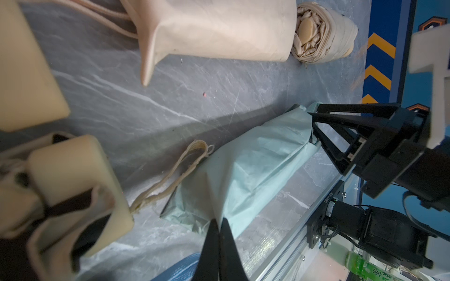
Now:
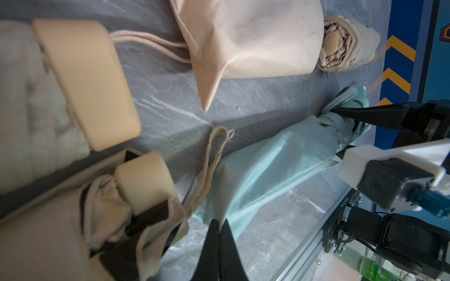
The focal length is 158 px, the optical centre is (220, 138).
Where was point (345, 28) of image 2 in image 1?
[319, 14]
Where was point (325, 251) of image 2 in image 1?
[310, 246]
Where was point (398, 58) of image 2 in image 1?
[379, 55]
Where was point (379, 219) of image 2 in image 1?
[361, 213]
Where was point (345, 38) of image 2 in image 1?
[319, 25]
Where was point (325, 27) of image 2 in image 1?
[300, 14]
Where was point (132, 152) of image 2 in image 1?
[65, 136]
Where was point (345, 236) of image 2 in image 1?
[330, 231]
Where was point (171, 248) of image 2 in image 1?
[123, 247]
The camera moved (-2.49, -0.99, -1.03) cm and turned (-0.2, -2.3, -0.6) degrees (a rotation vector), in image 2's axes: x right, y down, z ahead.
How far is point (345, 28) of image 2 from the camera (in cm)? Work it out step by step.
In image 1: (319, 14)
Lens distortion: small, but non-square pixels can throw off triangulation
Estimated depth ~ 17.6 cm
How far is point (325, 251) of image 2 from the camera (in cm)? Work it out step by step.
In image 1: (310, 246)
Lens distortion: small, but non-square pixels can throw off triangulation
Estimated depth ~ 35.0 cm
